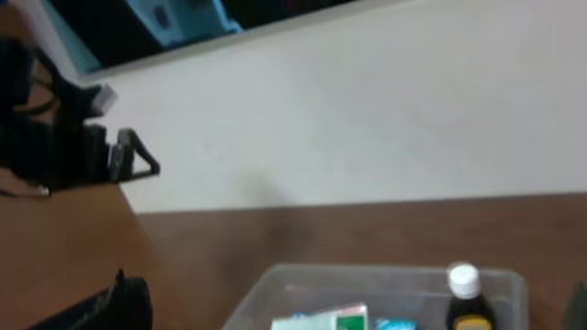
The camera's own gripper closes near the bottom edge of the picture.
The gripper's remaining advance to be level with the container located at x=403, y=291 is 313 mm.
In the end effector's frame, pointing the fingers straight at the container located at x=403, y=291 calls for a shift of 52 mm right and 274 mm down.
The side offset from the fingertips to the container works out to 52 mm right.
